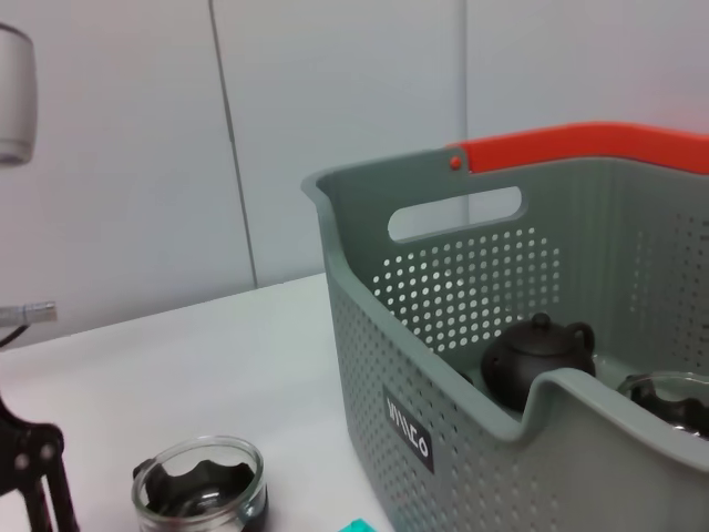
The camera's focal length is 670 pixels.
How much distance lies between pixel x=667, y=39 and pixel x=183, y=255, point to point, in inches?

19.8 in

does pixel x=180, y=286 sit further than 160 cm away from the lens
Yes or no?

no

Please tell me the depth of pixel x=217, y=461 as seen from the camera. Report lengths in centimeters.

42.4 cm

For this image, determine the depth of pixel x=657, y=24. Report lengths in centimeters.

56.5 cm

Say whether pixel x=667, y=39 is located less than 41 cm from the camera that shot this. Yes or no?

no

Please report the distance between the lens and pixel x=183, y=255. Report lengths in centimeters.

72.1 cm

